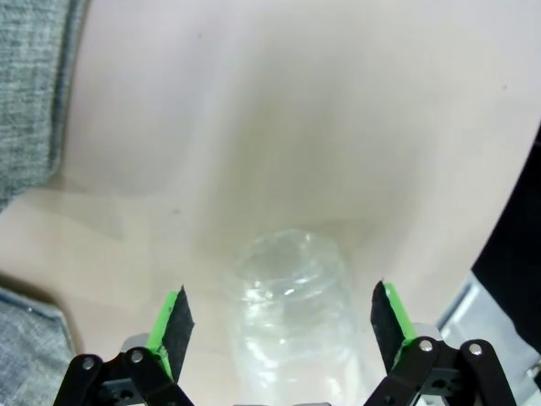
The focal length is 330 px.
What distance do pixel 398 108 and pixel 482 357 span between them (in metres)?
0.121

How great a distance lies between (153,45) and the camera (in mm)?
132

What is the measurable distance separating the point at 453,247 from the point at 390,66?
0.402 feet

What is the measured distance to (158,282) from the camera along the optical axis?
0.182 m

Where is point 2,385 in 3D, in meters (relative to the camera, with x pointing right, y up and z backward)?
(-0.139, -0.095, -0.113)

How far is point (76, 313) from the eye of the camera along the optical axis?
0.614ft

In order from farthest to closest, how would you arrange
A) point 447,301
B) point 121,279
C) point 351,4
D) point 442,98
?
point 447,301 → point 121,279 → point 442,98 → point 351,4

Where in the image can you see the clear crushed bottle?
[287, 302]

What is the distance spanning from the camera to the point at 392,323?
112 millimetres

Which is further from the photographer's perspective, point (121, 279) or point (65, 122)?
point (121, 279)

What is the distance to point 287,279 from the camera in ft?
0.621

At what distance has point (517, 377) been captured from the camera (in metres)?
2.215

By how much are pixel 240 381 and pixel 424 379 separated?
0.184 meters

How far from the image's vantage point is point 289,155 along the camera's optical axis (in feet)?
0.526

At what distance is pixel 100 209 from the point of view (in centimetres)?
16.1

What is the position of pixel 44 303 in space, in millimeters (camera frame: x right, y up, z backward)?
(-152, -67, -182)

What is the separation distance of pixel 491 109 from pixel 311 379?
220 millimetres

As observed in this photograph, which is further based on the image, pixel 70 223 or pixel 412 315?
pixel 412 315
